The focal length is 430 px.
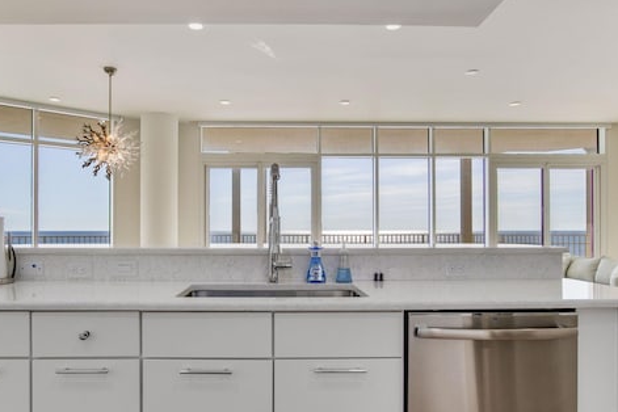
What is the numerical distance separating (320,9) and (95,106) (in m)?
4.40

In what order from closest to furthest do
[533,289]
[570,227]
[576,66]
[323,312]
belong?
[323,312], [533,289], [576,66], [570,227]

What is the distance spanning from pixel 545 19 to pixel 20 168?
19.5 feet

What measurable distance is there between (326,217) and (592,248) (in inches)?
164

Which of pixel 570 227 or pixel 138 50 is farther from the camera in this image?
pixel 570 227

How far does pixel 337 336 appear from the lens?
1.54 meters

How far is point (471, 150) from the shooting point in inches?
272

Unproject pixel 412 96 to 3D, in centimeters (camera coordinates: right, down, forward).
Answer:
(123, -131, 542)

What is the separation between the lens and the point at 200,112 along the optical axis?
5992 mm

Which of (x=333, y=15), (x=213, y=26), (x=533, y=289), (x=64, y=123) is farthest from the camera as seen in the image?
(x=64, y=123)

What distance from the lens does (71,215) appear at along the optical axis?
588 centimetres

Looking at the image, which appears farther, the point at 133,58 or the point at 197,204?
the point at 197,204

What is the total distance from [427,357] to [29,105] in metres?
5.85

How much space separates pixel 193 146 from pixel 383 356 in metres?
5.57

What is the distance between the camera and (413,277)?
2.24 meters

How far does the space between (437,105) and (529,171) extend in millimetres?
2192

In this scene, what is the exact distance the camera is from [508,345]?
1.59m

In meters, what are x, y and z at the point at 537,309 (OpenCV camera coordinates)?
(0.83, 0.38, 1.62)

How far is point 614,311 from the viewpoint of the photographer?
1684mm

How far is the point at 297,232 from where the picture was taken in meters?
6.62

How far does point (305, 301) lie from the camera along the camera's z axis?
1580mm

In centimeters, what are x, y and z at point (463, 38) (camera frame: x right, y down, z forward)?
(125, -136, 375)

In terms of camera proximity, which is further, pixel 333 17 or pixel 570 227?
pixel 570 227
